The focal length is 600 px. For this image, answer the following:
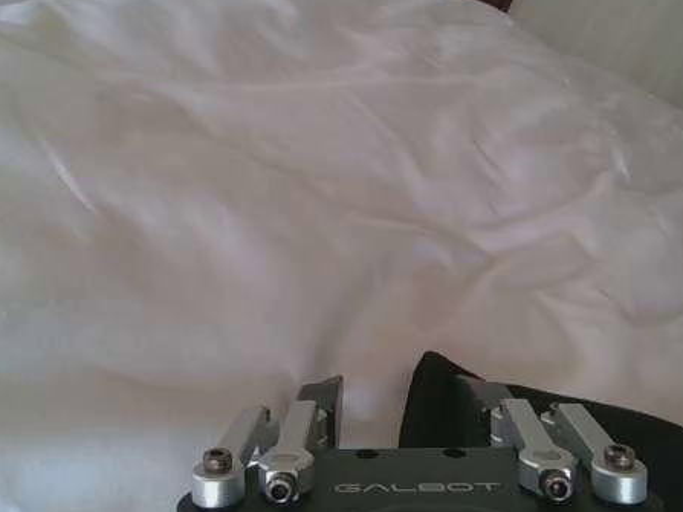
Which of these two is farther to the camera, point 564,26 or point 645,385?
point 564,26

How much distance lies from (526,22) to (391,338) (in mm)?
3306

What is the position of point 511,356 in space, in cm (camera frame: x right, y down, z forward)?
(7.8, 4.6, 27.3)

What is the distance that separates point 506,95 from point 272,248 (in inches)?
20.32

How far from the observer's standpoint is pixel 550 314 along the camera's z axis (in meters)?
0.318

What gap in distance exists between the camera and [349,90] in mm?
460

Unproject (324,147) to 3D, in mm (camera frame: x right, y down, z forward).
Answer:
(-10, -66, 367)

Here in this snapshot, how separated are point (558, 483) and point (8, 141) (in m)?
0.204

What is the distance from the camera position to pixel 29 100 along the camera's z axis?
24.1 cm

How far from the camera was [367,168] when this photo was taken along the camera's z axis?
37.5cm

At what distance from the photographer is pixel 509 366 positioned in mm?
267

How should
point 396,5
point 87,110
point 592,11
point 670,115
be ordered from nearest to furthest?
point 87,110 < point 396,5 < point 670,115 < point 592,11

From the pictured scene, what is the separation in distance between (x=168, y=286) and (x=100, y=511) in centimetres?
7.5

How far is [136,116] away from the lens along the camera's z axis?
278 mm

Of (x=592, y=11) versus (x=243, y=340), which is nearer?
(x=243, y=340)

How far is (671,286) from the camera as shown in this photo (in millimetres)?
411

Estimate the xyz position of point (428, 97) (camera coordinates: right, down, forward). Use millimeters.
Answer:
(80, -144, 544)

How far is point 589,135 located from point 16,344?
0.651 m

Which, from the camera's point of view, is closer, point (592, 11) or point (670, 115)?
point (670, 115)

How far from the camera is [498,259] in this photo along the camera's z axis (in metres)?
0.371

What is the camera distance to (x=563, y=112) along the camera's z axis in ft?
2.324

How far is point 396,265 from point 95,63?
0.622 feet

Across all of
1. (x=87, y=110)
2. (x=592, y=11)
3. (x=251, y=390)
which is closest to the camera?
(x=251, y=390)
